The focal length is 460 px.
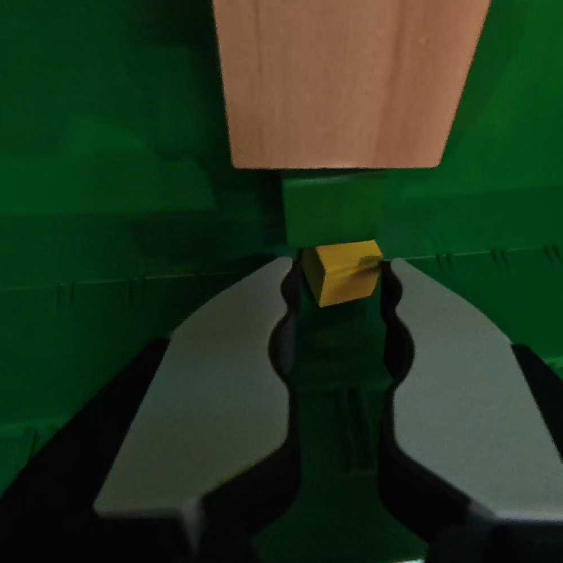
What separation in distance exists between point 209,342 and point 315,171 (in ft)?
0.14

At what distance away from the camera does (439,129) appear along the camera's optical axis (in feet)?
0.26

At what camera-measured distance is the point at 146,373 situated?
0.09 m

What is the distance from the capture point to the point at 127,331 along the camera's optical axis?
161 millimetres

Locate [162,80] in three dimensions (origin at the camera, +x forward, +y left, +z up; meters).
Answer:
(0.114, 0.027, 0.047)

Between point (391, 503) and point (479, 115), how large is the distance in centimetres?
10.6

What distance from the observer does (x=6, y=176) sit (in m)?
0.13

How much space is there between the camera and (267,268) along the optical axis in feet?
0.40

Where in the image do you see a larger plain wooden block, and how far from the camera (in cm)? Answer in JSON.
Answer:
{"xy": [347, 22], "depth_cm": 6.5}

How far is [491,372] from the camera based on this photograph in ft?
0.27

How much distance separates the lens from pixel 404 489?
70 mm

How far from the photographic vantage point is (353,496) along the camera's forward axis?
0.13m

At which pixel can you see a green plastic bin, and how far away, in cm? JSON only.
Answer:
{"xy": [34, 99], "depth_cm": 11.7}

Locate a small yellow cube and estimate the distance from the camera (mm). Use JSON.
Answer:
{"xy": [341, 278], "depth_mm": 139}

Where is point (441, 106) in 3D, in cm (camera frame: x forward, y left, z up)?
(7.5, -2.8, 2.9)
